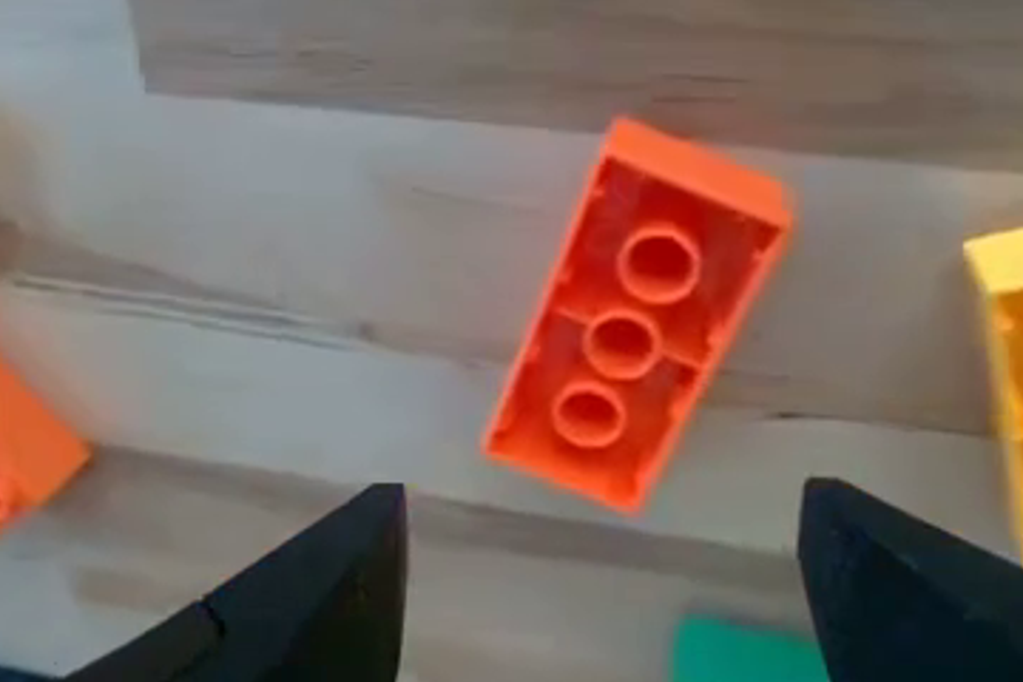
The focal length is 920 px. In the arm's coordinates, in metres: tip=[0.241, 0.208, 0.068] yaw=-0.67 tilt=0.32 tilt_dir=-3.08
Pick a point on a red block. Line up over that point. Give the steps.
Red block: pixel (637, 316)
Spot straight below the gripper: (662, 319)
Offset right in the picture ≈ -0.003 m
Offset up in the picture ≈ 0.001 m
Picture right, in the arm's axes = (cos(yaw), sin(yaw)) = (cos(-0.67), sin(-0.67)) = (0.784, -0.621)
Picture up, in the arm's axes = (-sin(yaw), cos(yaw)) = (0.621, 0.784)
Move = offset right · picture right + offset up · picture up = -0.003 · (0.784, -0.621) + 0.001 · (0.621, 0.784) = (-0.002, 0.003) m
New position = tip + move = (0.241, 0.208) + (-0.002, 0.003) = (0.239, 0.211) m
Distance to move = √((-0.002)² + 0.003²) = 0.004 m
Lined up before moving (within 0.02 m)? 0.004 < 0.02, so yes
